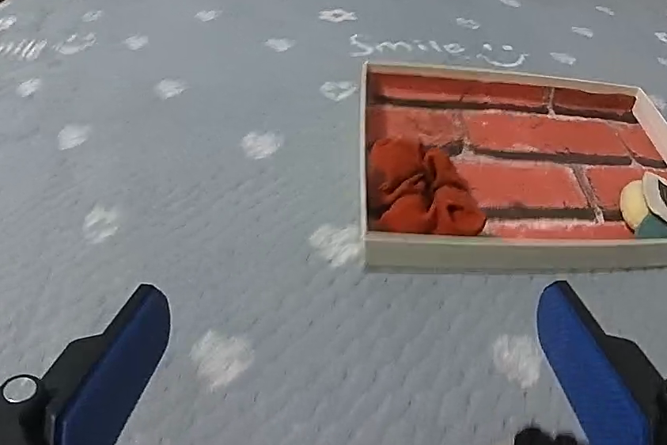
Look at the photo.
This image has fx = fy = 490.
Which side of the image would the rust-red scrunchie move toward on its way to the shallow box near (541, 260), the left or the right? right
width of the rust-red scrunchie more than 41 mm? Reply YES or NO. YES
Which way does the shallow box near (541, 260) have to go in the picture to reach the rust-red scrunchie? Up or down? up
